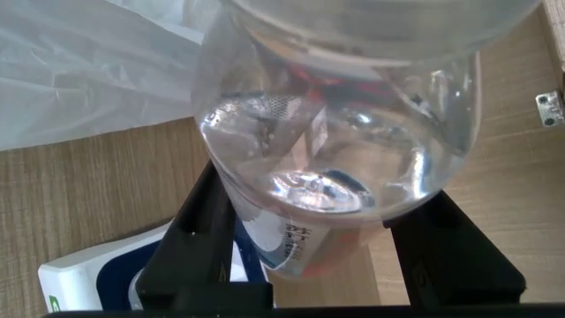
From the camera's viewpoint, the farther of the surface at [153, 109] and the surface at [83, 295] is the surface at [153, 109].
Of the surface at [58, 129] and the surface at [126, 100], the one with the larger depth is the surface at [126, 100].
Between the surface at [20, 121] and the surface at [86, 104], the one that lies farther from the camera is the surface at [86, 104].
Between the surface at [83, 295] and the surface at [86, 104], the distance is 116 millimeters.
The Euclidean distance from the surface at [153, 109] to the surface at [58, 129] measures 62 millimeters.
Along the camera's viewing axis, the surface at [51, 100] is 174 millimeters out.
